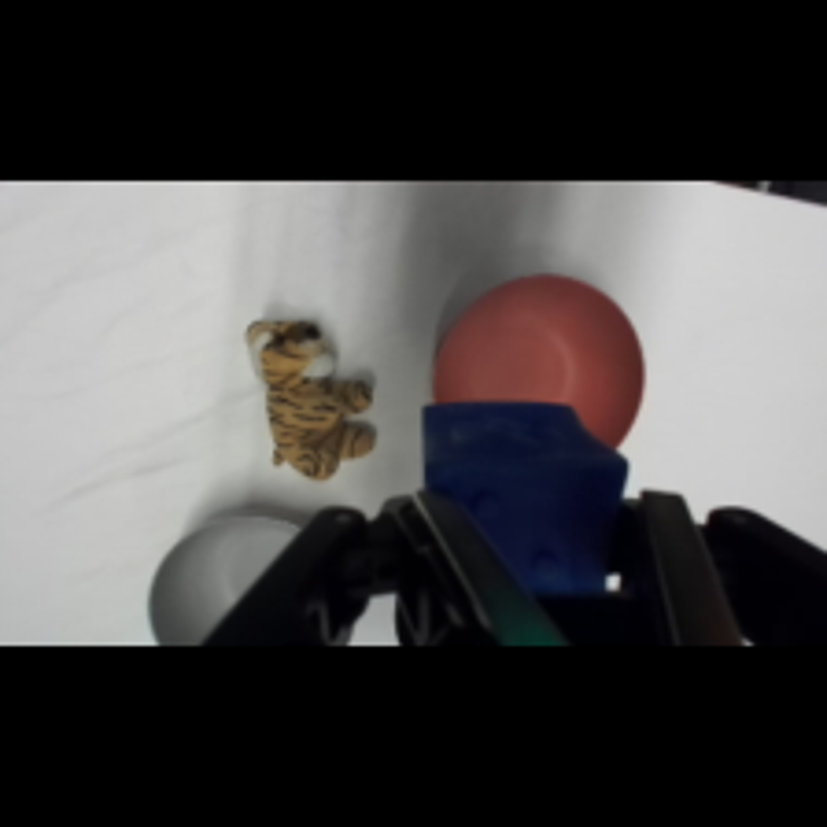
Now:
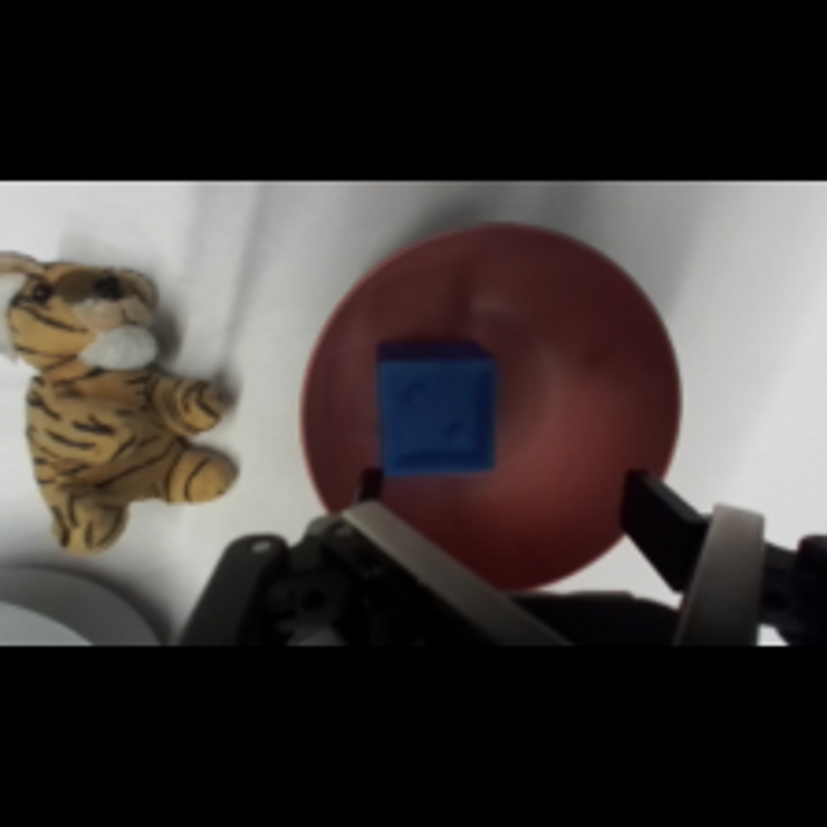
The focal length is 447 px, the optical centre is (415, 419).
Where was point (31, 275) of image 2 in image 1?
[272, 330]
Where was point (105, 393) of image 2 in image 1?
[311, 392]
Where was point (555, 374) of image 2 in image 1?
[565, 356]
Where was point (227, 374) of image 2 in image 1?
[368, 375]
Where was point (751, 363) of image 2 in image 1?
[687, 336]
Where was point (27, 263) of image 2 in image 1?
[269, 324]
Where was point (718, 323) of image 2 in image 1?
[662, 313]
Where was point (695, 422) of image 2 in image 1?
[656, 377]
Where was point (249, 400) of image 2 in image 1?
[378, 391]
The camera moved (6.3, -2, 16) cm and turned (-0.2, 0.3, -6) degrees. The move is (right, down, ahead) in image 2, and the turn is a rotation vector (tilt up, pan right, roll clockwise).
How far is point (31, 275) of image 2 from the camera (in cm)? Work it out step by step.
Same point in image 1: (272, 330)
Lens distortion: small
Without the rotation = (272, 330) rotated by (0.2, -0.3, 6) degrees = (280, 314)
Disparity in x = 280 - 31 = 249 px
Pixels from centre = 280 - 415 = -135 px
Depth = (focal length × move right - pixels from centre × move ahead) / disparity = (447 × 6.3 - (-135) × 16) / 249 = (2816.1 - (-2160)) / 249 = 4976.1 / 249 = 20.0 cm
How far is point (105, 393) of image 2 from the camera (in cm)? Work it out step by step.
Same point in image 1: (311, 392)
Lens distortion: small
Without the rotation = (311, 392) rotated by (0.2, -0.3, 6) degrees = (312, 380)
Disparity in x = 312 - 105 = 207 px
Pixels from centre = 312 - 415 = -103 px
Depth = (focal length × move right - pixels from centre × move ahead) / disparity = (447 × 6.3 - (-103) × 16) / 207 = (2816.1 - (-1648)) / 207 = 4464.1 / 207 = 21.6 cm
